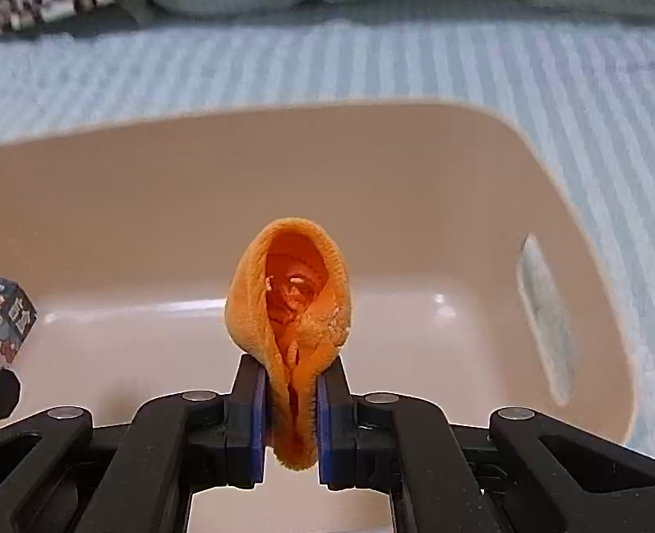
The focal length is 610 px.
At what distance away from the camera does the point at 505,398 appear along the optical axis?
27.8cm

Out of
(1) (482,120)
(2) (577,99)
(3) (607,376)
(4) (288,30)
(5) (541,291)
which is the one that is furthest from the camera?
(4) (288,30)

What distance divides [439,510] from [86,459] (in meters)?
0.050

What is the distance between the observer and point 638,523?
60 mm

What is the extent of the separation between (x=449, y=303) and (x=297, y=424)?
223mm

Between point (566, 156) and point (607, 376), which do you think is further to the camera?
point (566, 156)

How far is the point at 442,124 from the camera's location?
0.276m

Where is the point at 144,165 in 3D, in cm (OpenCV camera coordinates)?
(-9.1, -4.9, 29.2)

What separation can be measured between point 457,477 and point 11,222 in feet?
0.987

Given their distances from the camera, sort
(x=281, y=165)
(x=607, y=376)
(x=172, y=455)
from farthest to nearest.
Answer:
(x=281, y=165)
(x=607, y=376)
(x=172, y=455)

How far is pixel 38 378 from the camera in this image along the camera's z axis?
1.016ft

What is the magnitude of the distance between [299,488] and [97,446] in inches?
7.71

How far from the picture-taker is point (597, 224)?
0.362 meters

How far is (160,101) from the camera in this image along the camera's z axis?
498mm

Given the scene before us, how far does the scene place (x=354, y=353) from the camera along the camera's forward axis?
12.36 inches

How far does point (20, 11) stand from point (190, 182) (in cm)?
45.3

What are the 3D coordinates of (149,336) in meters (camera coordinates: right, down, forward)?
(-0.097, 0.039, 0.328)

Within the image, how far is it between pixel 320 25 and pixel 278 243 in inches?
19.73

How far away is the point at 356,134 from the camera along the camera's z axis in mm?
284

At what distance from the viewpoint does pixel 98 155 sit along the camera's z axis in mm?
286

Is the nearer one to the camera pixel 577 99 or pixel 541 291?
pixel 541 291

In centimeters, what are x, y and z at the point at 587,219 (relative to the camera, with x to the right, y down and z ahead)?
(16.6, -2.8, 36.7)

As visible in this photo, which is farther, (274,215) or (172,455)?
(274,215)
